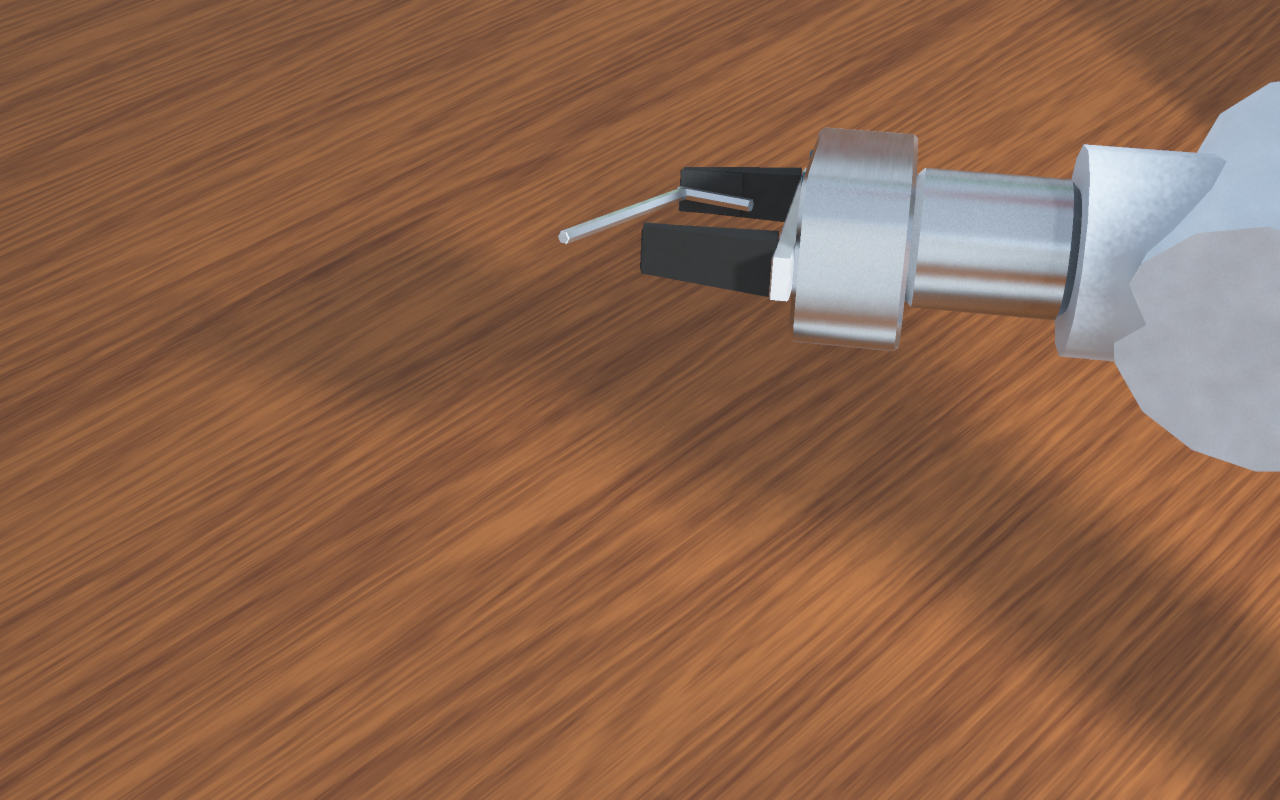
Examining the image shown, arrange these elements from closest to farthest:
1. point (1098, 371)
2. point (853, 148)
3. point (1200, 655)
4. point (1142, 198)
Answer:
point (1142, 198), point (853, 148), point (1200, 655), point (1098, 371)

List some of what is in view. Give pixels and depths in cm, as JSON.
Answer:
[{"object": "hex key", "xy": [651, 206], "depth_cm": 52.4}]

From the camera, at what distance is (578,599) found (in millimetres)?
676

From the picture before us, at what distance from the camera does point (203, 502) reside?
2.373ft

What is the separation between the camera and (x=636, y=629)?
0.66 meters

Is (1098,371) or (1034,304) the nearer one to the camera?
(1034,304)

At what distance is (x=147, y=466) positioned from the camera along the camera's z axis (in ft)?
2.44

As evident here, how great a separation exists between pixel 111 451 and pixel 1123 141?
0.63 metres

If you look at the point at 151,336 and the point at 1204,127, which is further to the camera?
the point at 1204,127

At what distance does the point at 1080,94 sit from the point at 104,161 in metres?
0.63

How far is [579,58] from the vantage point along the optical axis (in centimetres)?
103.6

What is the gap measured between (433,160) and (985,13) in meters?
0.42

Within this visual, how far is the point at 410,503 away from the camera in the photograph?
721 mm

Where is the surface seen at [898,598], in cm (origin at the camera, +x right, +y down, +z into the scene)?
(11.5, 8.9, 67.4)

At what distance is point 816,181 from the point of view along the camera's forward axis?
1.505 feet

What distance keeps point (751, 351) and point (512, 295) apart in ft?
0.46

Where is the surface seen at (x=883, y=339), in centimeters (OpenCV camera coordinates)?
(7.5, -1.9, 46.6)

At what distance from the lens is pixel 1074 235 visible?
1.550ft
